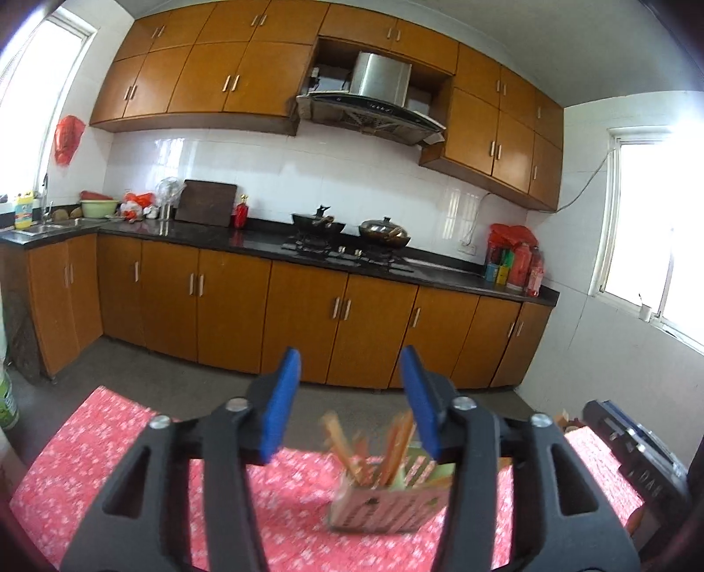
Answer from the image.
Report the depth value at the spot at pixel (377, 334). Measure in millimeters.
It's 1448 mm away.
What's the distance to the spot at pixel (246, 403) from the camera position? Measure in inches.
Roughly 3.0 in.
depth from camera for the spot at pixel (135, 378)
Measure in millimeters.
The depth is 1069 mm.
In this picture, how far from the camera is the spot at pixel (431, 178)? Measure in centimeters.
The spot at pixel (431, 178) sits about 181.0 cm away.
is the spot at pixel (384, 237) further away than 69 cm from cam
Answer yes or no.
yes
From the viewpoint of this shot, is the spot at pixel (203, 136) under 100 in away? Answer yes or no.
yes
